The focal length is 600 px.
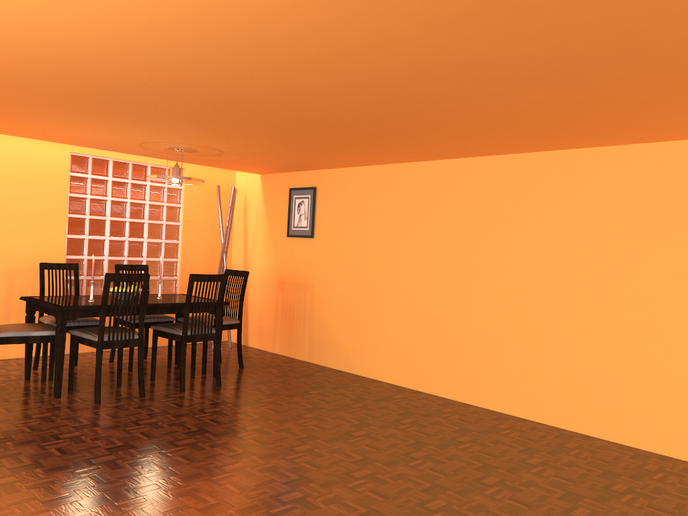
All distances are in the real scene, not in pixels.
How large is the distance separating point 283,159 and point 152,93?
198 cm

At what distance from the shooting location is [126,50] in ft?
7.20

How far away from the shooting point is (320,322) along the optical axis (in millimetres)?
5228

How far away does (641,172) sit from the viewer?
11.0 feet

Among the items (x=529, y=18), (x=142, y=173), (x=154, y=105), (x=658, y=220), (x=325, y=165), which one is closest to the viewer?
(x=529, y=18)

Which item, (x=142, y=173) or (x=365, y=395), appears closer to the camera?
(x=365, y=395)

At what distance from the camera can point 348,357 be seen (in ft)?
16.3

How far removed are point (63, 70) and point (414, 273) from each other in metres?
2.77

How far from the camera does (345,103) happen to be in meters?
2.82

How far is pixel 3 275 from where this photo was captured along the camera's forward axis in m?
4.71

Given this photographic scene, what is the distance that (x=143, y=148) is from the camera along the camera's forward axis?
4611 mm

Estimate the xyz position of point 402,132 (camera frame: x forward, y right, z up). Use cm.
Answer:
(344, 34, 72)

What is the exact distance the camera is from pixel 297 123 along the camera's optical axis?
3.33 m

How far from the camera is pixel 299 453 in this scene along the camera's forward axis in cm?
296

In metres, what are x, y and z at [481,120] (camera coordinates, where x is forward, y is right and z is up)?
(3.02, 0.70, 0.70)

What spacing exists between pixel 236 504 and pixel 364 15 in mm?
1849

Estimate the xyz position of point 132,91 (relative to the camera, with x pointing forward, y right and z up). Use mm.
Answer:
(2805, -995, 786)

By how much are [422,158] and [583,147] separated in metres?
1.16

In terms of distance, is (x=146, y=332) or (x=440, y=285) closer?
(x=440, y=285)

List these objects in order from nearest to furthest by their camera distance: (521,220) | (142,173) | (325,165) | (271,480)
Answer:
1. (271,480)
2. (521,220)
3. (325,165)
4. (142,173)

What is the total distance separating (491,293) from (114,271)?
3.34m

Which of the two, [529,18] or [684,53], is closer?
[529,18]

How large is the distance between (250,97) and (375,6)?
125 cm
